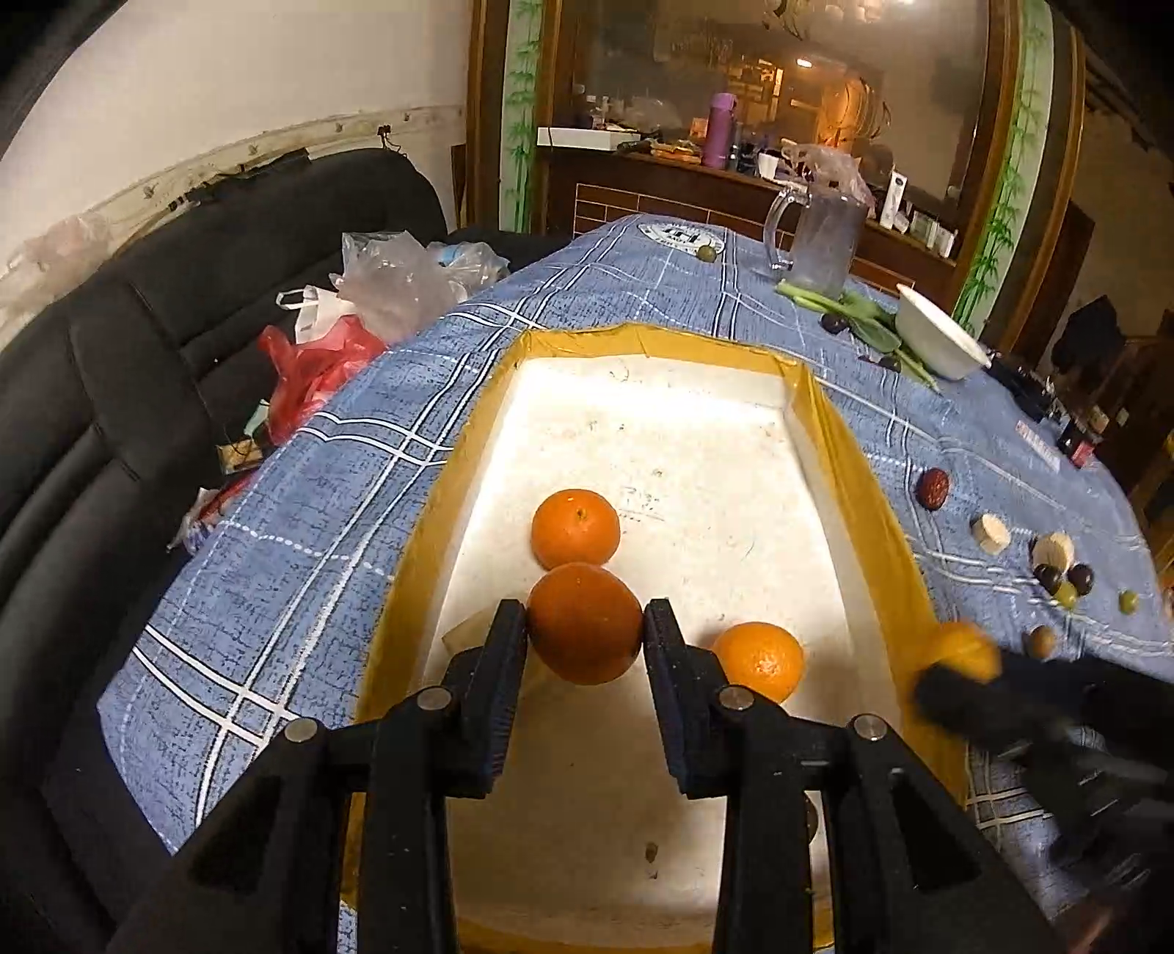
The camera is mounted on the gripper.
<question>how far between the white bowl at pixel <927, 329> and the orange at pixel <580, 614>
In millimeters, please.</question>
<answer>487 mm</answer>
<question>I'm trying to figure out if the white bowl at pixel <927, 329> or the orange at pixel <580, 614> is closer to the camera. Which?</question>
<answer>The orange</answer>
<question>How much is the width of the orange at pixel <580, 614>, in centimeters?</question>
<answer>3.3 cm</answer>
